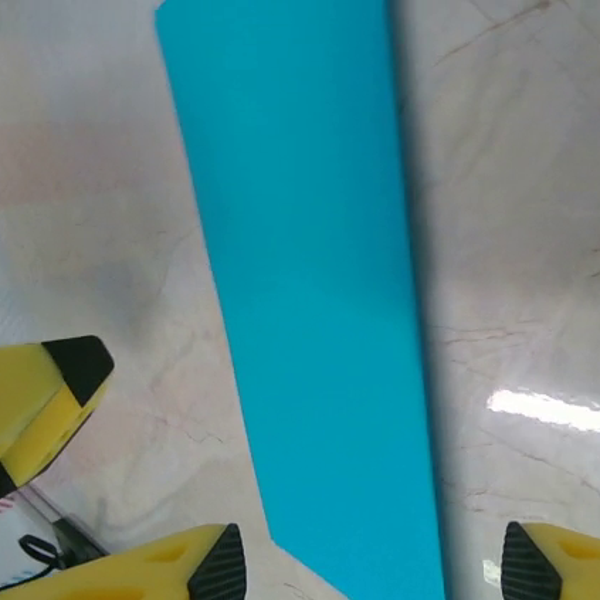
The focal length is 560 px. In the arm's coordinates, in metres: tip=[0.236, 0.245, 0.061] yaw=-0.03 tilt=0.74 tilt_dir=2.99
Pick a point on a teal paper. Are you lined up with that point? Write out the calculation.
Teal paper: pixel (282, 87)
Going straight down, the gripper lands at: (522, 431)
Gap right in the picture ≈ -0.072 m
Gap up in the picture ≈ 0.075 m
Picture right, in the arm's axes = (cos(yaw), sin(yaw)) = (cos(-0.03), sin(-0.03)) = (1.000, -0.030)
Picture up, in the arm's axes = (-sin(yaw), cos(yaw)) = (0.030, 1.000)
Move = gap right × picture right + gap up × picture up = -0.072 × (1.000, -0.030) + 0.075 × (0.030, 1.000) = (-0.070, 0.077) m
New position = tip + move = (0.236, 0.245) + (-0.070, 0.077) = (0.166, 0.322) m
Distance to move = √((-0.070)² + 0.077²) = 0.104 m
Lined up (within 0.02 m)? 0.104 ≥ 0.02, so no
